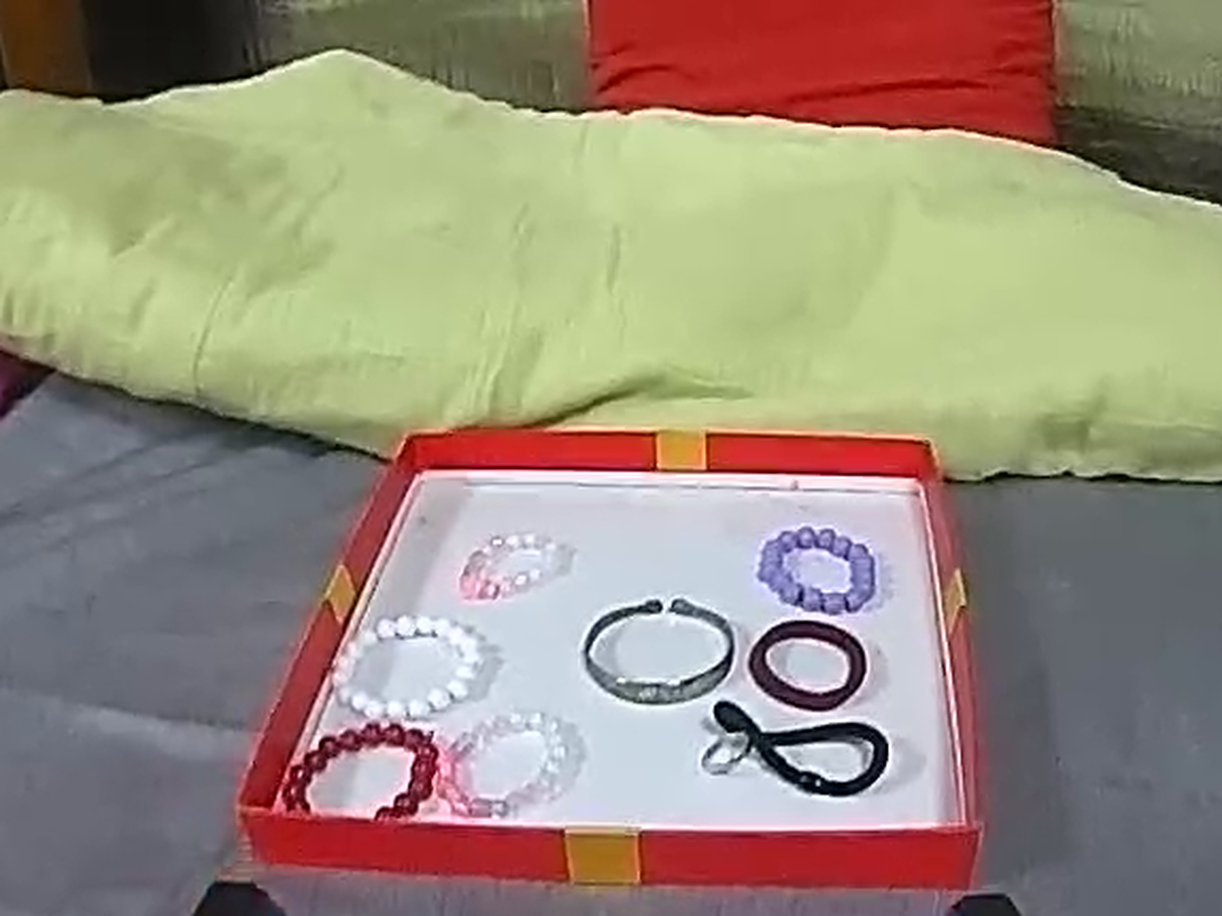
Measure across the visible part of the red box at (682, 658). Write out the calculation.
True size ~ 28.3 cm
Endpoints: (295, 652), (970, 664)
Apparent size = sqrt((970 - 295)**2 + (664 - 652)**2) = 675 px
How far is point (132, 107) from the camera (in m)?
0.87
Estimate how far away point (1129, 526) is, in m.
0.63
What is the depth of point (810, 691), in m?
0.52
